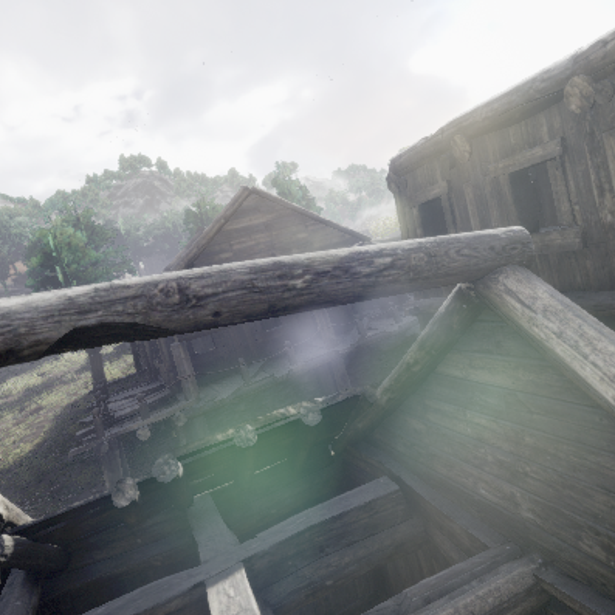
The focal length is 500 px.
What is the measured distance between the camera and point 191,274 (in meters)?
3.61

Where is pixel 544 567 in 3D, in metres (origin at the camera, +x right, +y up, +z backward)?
(2.01, -2.18, -4.16)

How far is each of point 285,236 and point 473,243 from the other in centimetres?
1491

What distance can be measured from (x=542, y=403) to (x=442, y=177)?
17.5 feet

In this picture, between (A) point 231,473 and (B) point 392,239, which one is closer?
(A) point 231,473

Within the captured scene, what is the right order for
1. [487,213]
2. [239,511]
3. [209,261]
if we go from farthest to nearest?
1. [209,261]
2. [239,511]
3. [487,213]

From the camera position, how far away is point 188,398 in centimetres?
1459

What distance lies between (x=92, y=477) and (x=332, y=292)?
674 inches

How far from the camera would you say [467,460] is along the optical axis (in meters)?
5.11

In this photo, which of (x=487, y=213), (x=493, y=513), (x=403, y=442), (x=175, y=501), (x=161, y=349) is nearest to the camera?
(x=493, y=513)

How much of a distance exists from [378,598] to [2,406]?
2660 cm

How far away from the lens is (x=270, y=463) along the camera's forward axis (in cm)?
814

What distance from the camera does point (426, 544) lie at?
6193mm

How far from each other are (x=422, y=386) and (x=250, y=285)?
2920mm

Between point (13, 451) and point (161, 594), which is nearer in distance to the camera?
point (161, 594)

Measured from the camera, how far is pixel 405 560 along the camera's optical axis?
25.7 feet

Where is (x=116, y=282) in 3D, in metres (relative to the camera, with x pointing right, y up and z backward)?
(-1.29, 0.18, -3.55)

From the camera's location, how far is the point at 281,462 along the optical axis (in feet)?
27.0

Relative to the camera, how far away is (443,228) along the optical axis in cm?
996

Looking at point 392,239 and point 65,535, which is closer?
point 65,535

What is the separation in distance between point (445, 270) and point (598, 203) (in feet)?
10.2

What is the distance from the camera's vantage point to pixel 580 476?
3.67m

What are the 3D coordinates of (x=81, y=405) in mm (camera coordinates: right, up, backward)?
(-10665, -4558, -25308)
